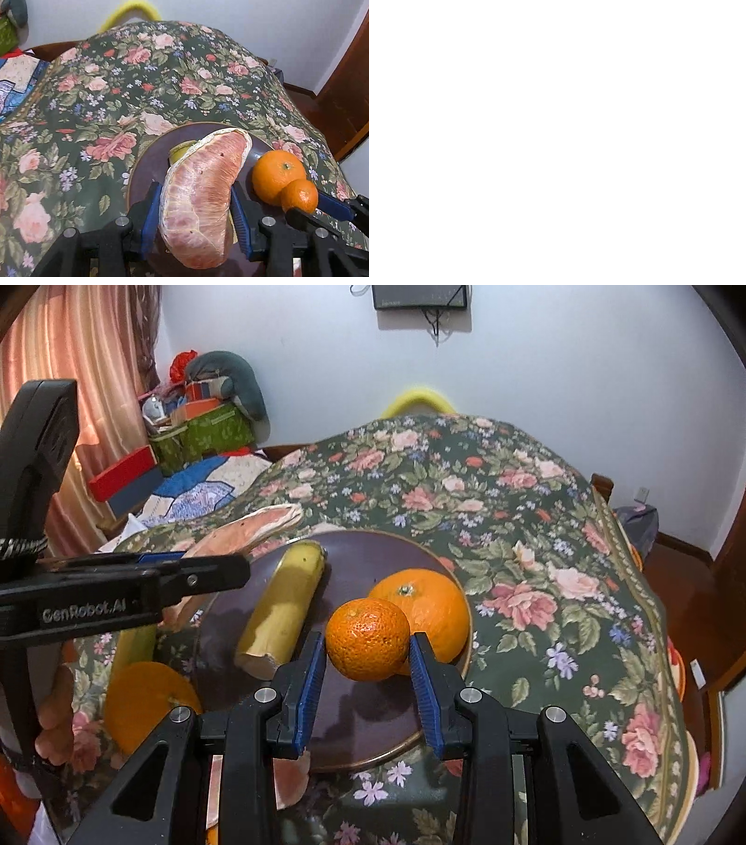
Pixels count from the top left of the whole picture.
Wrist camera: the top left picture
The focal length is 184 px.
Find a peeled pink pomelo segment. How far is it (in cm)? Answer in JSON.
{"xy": [201, 201], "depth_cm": 10.0}
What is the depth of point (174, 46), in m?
0.395
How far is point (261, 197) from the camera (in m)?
0.180
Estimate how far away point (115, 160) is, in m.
0.178
